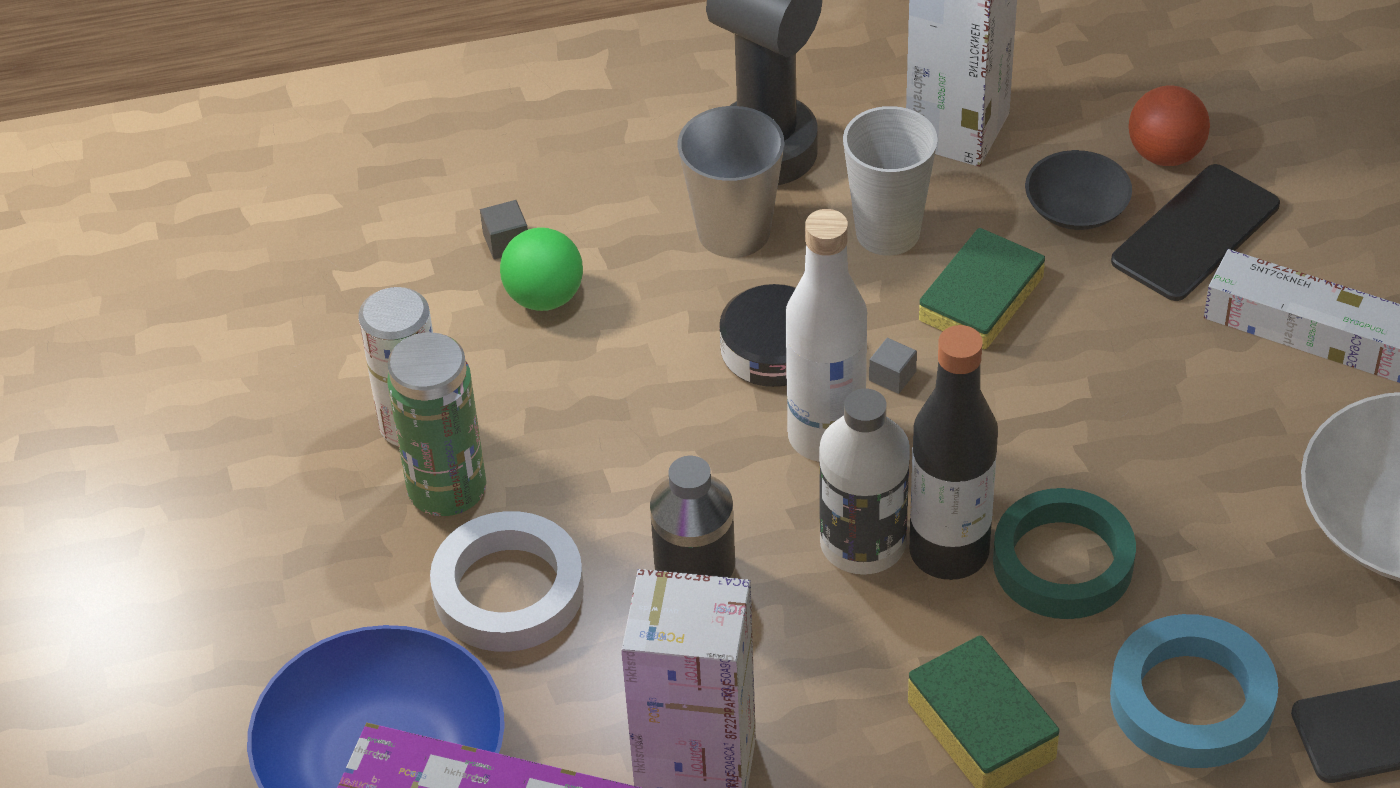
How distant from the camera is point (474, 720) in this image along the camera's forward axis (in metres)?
1.991

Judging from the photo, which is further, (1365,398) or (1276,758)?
(1365,398)

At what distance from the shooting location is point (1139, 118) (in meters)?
2.316

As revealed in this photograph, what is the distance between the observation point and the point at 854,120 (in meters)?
2.245

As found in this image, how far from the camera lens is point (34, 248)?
2.333 m

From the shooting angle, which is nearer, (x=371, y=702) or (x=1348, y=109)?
(x=371, y=702)

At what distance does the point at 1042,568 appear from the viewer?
208.1cm

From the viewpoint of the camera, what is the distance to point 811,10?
2.244 m

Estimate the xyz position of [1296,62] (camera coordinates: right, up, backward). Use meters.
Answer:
(0.516, 0.287, -2.428)

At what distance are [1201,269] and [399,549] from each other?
683 mm

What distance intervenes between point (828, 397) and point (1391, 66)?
661 millimetres

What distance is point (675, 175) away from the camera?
7.753 feet

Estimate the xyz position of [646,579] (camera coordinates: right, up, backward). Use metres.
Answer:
(-0.035, -0.122, -1.853)

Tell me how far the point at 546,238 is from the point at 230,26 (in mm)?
1466

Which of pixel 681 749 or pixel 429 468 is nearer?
pixel 681 749

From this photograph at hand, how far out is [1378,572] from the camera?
2.021 meters

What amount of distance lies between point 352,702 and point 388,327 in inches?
10.97
